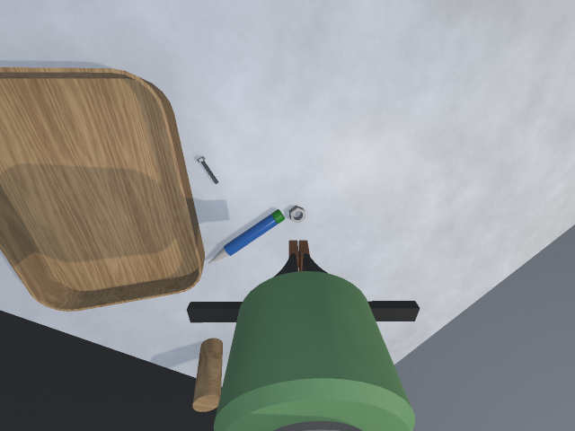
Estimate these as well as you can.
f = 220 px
How far is the surface at 369,75 from where the picture was taken?
A) 32 cm B) 21 cm
B)
distance from camera to the tray at 93,189?
A) 10 cm B) 19 cm
B)
How far is the marker at 250,235 from me, looking through this camera?
A) 23 cm B) 58 cm C) 37 cm
A)
is the camera less than 58 cm away from the cylinder at 208,375
A) No B) Yes
B)
What is the depth separation between the bolt at 207,169 and the nut at 300,216, the farther of the two?
A) 8 cm B) 2 cm C) 4 cm D) 1 cm
C)
Please compute the straight-line distance between the bolt at 207,169 and the marker at 250,235.
A) 8 cm B) 5 cm C) 13 cm D) 3 cm
A)
Say the depth of the surface at 339,203.
A) 25 cm B) 2 cm C) 12 cm D) 5 cm
A)
